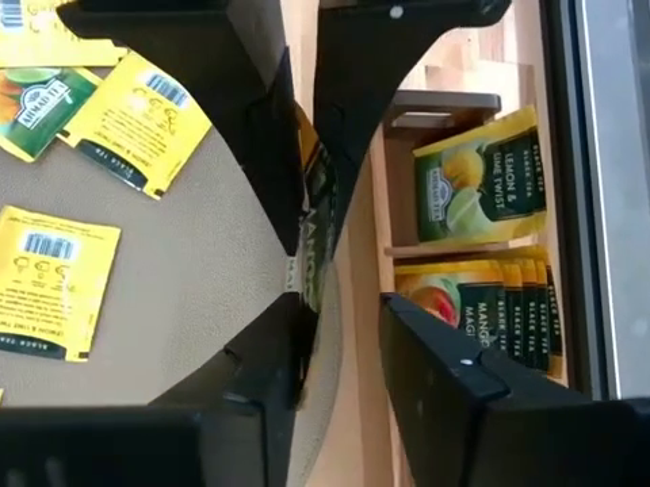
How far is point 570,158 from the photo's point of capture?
31.2 centimetres

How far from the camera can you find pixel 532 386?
0.064 metres

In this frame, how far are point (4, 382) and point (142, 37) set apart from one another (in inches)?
9.16

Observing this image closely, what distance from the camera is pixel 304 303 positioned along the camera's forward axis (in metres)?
0.099

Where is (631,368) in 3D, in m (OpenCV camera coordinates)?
(0.898, 0.367, 1.319)

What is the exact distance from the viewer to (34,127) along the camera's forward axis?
235 mm

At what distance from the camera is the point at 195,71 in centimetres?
8.1

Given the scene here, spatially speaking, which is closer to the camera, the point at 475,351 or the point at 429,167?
the point at 475,351

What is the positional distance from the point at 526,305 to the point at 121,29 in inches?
8.31

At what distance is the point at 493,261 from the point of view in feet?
0.755

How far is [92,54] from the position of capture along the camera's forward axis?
0.249 m

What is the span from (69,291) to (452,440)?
226 mm

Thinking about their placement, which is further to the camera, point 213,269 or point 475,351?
point 213,269

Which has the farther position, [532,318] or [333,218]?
[532,318]

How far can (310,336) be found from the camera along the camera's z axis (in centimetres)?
9.6

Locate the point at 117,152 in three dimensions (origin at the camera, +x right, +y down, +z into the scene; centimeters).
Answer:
(-11.9, -5.2, 24.6)

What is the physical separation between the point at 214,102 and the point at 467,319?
0.183m
